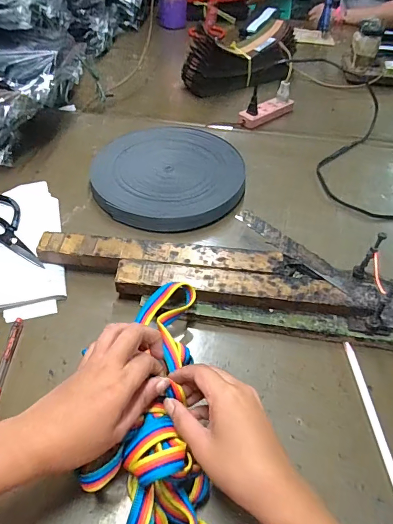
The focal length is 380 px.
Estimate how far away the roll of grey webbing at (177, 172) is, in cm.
65.0
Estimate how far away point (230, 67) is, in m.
0.867
